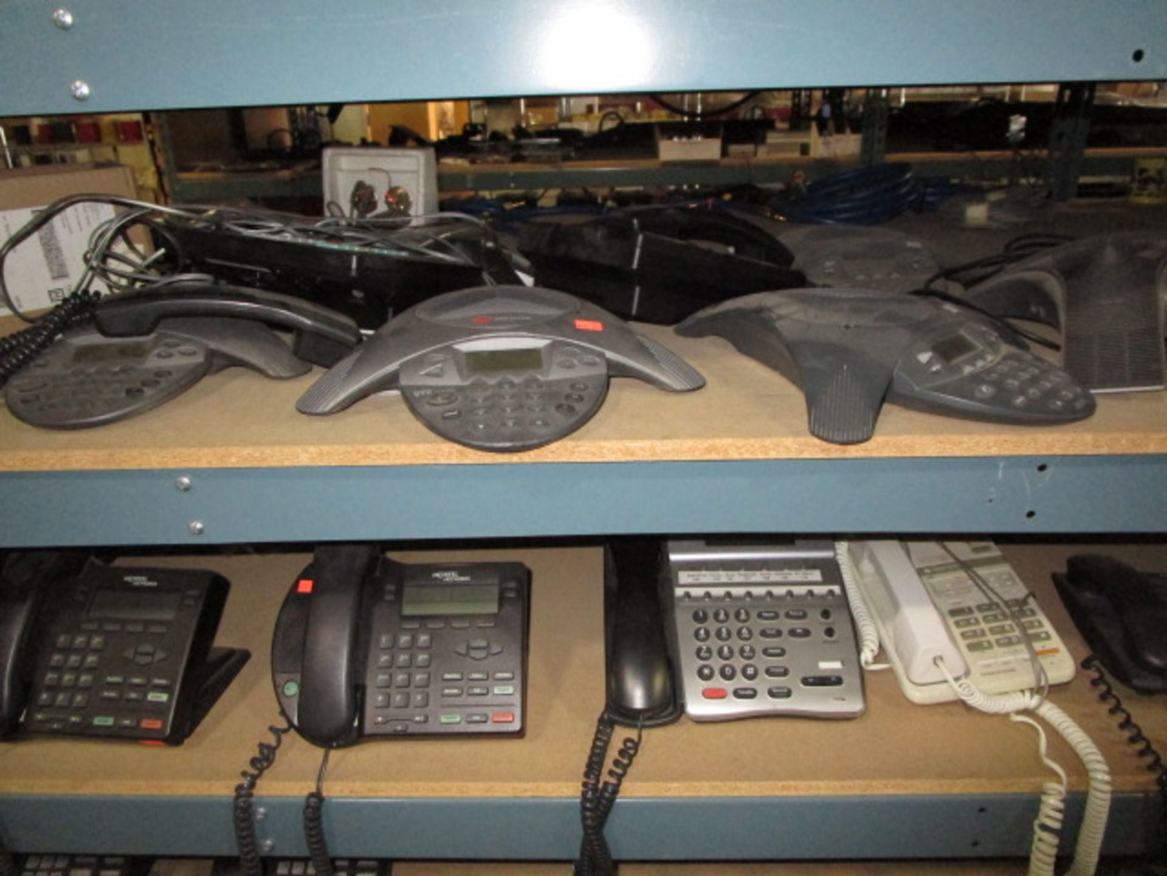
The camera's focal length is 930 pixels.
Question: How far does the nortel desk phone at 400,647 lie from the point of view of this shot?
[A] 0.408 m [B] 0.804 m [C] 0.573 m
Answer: [B]

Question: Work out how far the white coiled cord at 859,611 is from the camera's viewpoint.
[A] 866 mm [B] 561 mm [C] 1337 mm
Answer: [A]

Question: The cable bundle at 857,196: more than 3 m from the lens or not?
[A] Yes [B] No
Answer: [B]

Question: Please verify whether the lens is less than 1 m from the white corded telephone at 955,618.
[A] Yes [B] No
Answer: [A]

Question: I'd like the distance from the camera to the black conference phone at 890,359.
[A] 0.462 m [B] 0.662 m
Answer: [B]

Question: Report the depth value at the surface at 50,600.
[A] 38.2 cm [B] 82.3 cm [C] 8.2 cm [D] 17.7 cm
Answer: [B]

